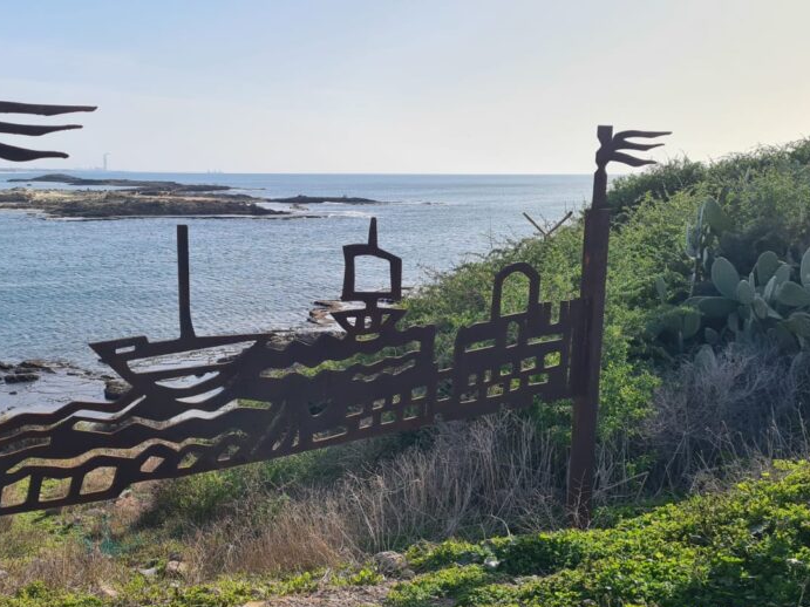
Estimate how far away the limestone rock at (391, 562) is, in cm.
475.0
